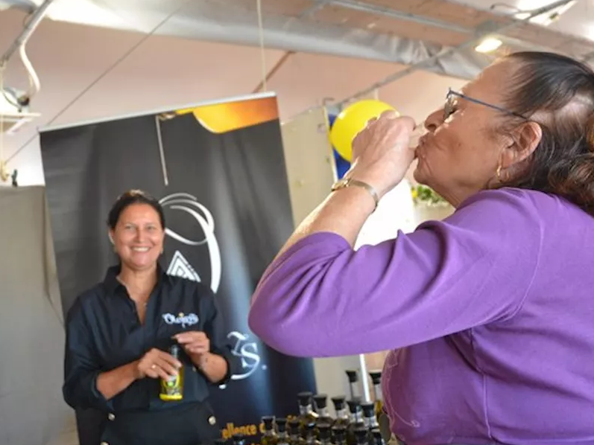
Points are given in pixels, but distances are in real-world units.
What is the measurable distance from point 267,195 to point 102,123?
0.91 m

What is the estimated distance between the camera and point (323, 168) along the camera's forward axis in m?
4.17

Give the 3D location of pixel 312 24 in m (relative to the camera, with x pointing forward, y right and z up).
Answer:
(4.73, 0.11, 1.48)

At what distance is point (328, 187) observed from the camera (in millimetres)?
4097

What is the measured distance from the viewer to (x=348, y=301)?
731 mm

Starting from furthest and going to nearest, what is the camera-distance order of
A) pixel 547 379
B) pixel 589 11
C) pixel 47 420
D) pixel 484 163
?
pixel 589 11
pixel 47 420
pixel 484 163
pixel 547 379

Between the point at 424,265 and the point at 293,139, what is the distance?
3705 mm

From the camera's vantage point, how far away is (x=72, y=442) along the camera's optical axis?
4.03 m

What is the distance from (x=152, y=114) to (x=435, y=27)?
292 centimetres

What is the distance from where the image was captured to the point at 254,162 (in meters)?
3.30

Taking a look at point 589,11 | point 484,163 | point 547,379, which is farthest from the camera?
point 589,11

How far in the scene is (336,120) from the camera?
3.87m

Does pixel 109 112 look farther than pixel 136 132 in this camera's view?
Yes

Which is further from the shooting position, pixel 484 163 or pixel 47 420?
pixel 47 420

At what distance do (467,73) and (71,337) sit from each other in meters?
4.69

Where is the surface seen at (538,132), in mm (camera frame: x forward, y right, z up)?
(906, 338, 126)

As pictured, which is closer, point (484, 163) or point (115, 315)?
point (484, 163)

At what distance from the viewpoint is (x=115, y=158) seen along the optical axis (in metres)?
3.13

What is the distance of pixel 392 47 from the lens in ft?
17.8

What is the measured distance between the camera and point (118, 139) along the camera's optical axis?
3138 mm

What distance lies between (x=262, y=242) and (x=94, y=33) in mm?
2843

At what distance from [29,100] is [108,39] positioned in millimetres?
1197

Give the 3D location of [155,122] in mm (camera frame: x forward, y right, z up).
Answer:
(3176, -721, 510)
